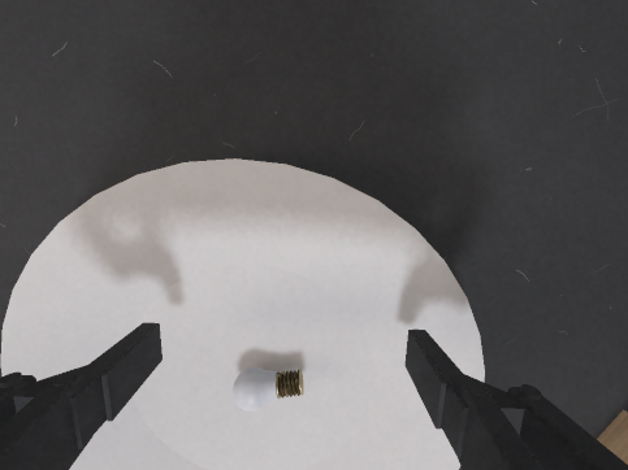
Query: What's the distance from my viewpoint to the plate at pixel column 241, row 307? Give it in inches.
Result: 5.6 in
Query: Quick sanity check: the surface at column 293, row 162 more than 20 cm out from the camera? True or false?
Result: false
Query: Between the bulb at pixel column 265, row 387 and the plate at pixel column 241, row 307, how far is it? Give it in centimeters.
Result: 3.9 cm
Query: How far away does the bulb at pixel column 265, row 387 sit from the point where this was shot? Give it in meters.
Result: 0.135 m
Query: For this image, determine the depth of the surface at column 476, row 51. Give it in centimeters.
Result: 12.1 cm
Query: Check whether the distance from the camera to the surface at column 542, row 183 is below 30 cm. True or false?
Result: true
